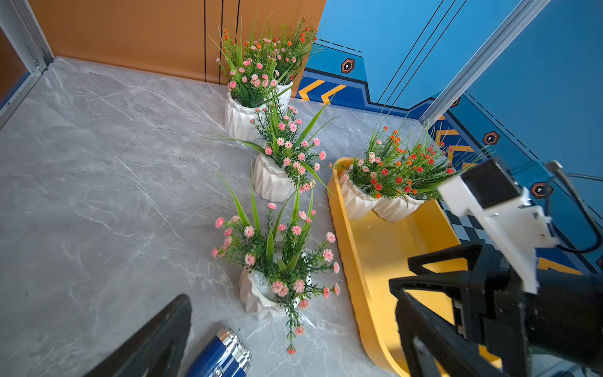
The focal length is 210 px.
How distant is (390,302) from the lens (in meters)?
0.376

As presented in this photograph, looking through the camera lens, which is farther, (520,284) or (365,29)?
(365,29)

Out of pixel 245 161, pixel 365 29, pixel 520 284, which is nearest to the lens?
pixel 520 284

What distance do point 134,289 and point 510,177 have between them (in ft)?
1.353

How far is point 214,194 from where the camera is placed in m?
0.390

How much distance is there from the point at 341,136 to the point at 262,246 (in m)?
0.475

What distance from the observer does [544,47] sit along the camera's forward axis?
23.65 inches

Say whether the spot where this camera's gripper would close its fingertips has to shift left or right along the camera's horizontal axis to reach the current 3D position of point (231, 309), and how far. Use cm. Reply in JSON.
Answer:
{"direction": "left", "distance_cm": 8.9}

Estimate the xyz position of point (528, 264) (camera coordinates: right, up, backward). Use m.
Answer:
(0.171, -0.055, -0.154)

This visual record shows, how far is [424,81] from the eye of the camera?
771 mm

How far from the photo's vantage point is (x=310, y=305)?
0.333m

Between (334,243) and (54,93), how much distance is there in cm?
60.0

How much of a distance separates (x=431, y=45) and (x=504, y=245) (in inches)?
28.96

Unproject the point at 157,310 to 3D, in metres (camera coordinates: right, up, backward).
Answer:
(-0.177, -0.152, -0.272)

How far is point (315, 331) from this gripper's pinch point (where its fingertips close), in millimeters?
271

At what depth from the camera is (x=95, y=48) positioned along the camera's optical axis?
489 mm

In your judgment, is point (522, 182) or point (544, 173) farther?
point (522, 182)

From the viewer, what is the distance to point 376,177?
1.084 feet

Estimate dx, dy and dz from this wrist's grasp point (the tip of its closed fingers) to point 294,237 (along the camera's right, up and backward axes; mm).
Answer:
(-1, -4, -136)

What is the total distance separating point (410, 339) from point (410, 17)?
0.758 metres

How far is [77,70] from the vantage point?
1.477 feet

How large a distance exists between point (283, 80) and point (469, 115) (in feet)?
2.339

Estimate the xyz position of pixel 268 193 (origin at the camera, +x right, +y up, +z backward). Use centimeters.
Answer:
(-5.1, -1.5, -40.0)

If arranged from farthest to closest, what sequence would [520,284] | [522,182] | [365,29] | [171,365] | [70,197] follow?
[522,182] → [365,29] → [70,197] → [520,284] → [171,365]

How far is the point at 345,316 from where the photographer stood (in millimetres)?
340

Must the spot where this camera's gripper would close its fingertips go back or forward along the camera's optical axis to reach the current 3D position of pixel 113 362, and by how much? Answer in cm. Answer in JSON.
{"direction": "back", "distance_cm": 3.6}

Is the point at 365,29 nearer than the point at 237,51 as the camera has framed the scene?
No
